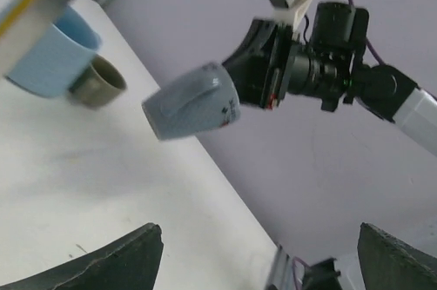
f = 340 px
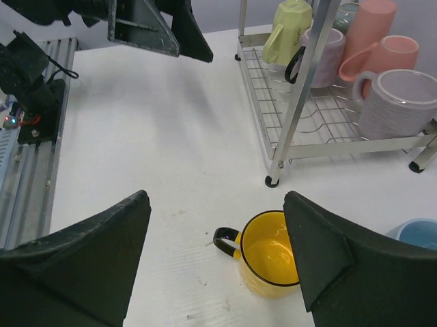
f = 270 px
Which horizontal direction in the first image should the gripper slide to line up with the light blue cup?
left

